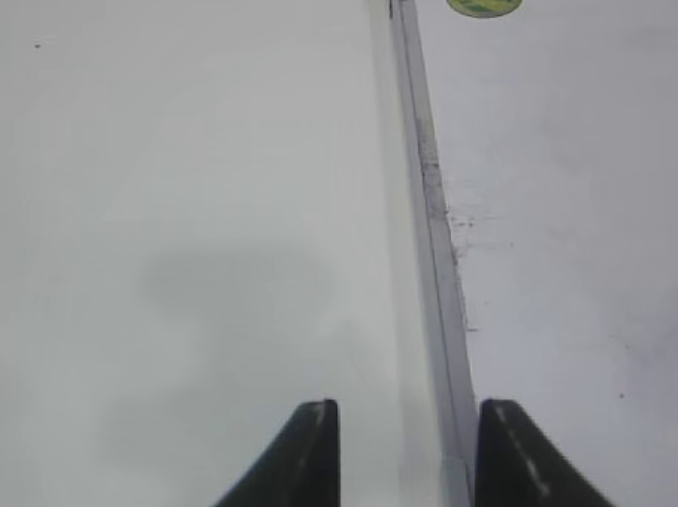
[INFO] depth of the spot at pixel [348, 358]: 35.9 cm
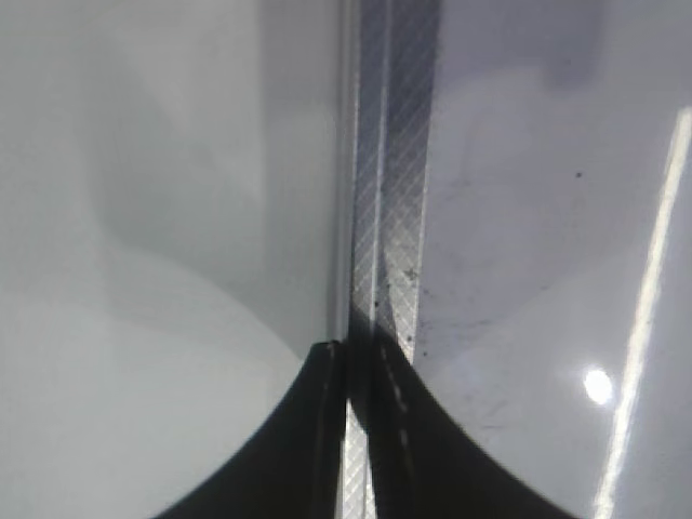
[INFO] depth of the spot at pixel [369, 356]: 11.4 cm
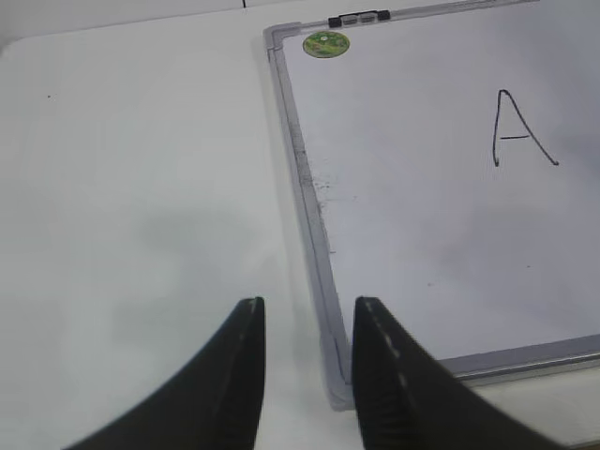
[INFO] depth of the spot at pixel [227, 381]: 7.8 cm
